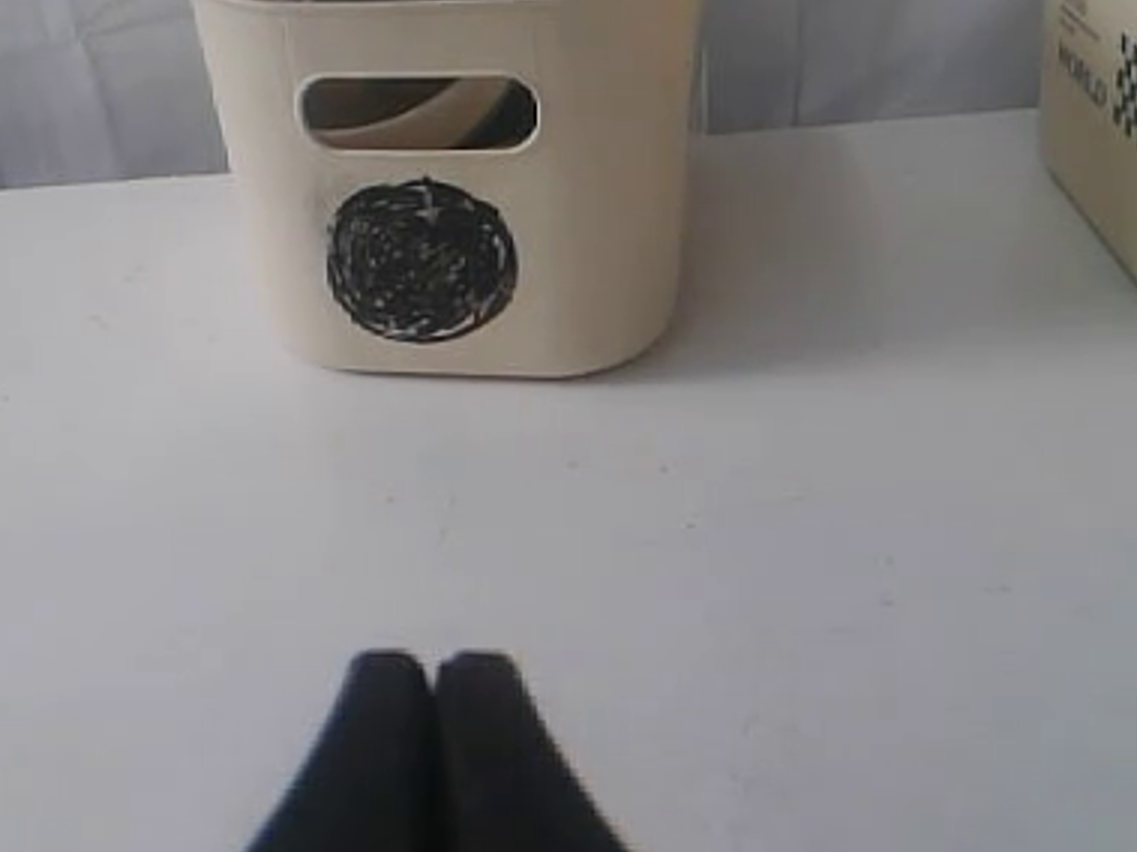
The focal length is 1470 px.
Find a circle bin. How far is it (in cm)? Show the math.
Pixel: (526, 259)
Endpoints: (213, 91), (687, 107)
Span in the image = √((687 − 213)² + (107 − 91)²) = 474 px
Actual span ≈ 15.6 cm
Distance from the camera = focal length × actual span ÷ span in the image = 1470 × 15.6 ÷ 474 = 48.4 cm
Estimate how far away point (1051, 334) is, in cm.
52.4
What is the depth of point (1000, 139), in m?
0.677
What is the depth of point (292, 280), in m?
0.522
